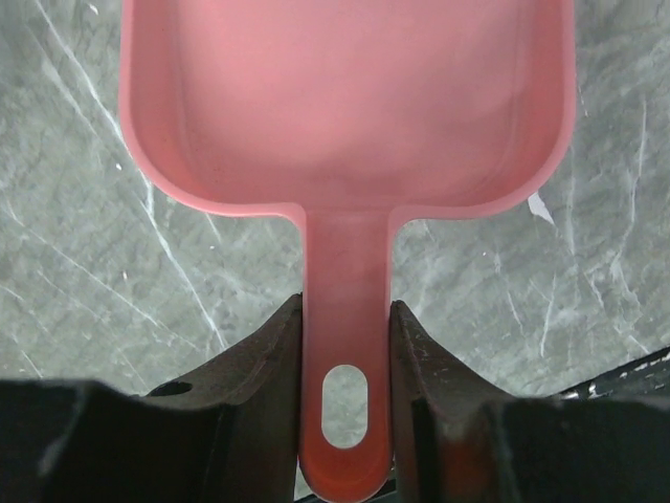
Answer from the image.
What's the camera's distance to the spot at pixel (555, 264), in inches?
8.6
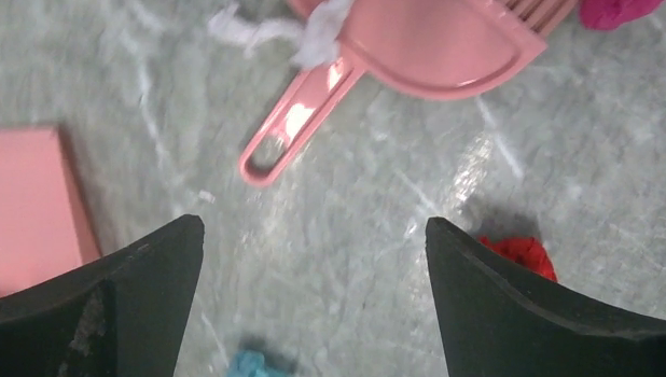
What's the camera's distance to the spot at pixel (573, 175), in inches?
8.4
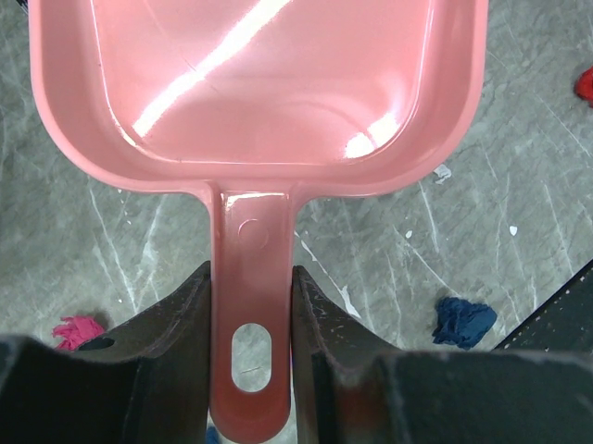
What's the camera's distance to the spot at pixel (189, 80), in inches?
5.5
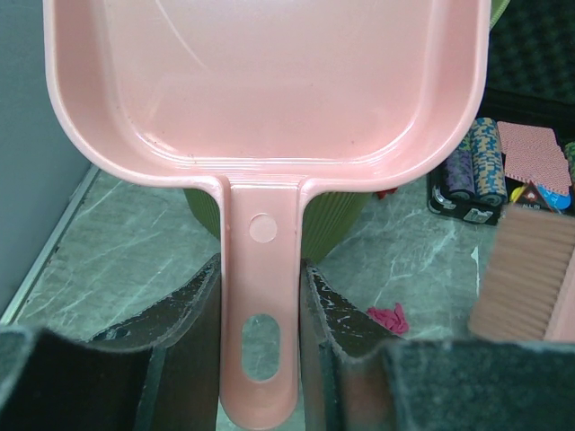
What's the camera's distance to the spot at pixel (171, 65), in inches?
5.6
